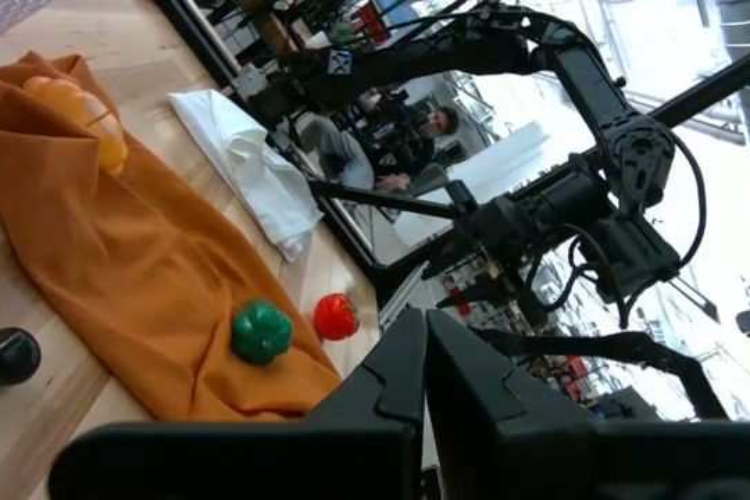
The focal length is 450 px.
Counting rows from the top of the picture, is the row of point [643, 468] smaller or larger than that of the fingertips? The row number is larger for point [643, 468].
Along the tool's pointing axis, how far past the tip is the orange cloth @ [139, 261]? Around 7.5 inches forward.
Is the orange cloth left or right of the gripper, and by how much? Roughly 7.2 inches left for the orange cloth.
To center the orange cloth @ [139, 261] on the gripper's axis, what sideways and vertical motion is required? Move 7.2 inches left and 2.2 inches down.
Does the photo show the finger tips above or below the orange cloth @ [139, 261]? The finger tips appear below the orange cloth @ [139, 261] in the photo.
